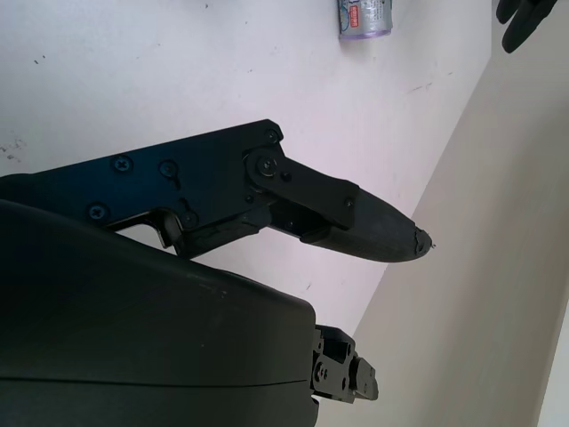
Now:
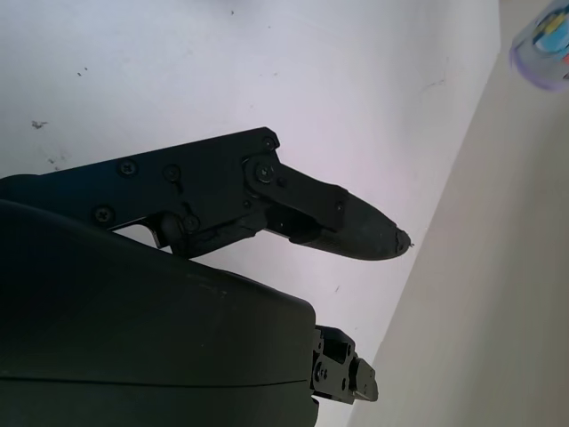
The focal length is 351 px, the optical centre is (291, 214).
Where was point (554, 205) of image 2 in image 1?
[531, 213]
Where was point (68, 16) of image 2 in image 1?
[24, 1]
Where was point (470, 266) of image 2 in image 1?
[447, 269]
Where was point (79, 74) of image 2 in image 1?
[36, 62]
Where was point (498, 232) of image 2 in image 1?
[476, 237]
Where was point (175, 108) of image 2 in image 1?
[142, 102]
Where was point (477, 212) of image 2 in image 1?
[457, 216]
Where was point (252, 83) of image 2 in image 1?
[226, 79]
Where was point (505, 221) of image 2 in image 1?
[483, 227]
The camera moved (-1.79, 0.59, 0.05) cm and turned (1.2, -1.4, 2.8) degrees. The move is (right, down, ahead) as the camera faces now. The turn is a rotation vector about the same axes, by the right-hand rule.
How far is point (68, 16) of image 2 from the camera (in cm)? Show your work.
Same point in image 1: (24, 1)
Lens distortion: small
With the camera's turn undone = (24, 1) rotated by (-1.2, 1.4, -2.8) degrees = (31, 27)
Shift in x = 31 - 68 = -37 px
Pixels from centre = 31 - 291 = -260 px
Depth = (focal length * move right - pixels from centre * move ahead) / shift = (351 * (-1.79) - (-260) * 0.05) / (-37) = (-628.29 - (-13)) / (-37) = -615.29 / (-37) = 16.6 cm
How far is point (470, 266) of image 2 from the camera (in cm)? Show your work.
Same point in image 1: (447, 269)
Lens distortion: small
With the camera's turn undone = (447, 269) rotated by (-1.2, 1.4, -2.8) degrees = (461, 269)
Shift in x = 461 - 470 = -9 px, too small to triangulate
Estimated depth: about 59.6 cm
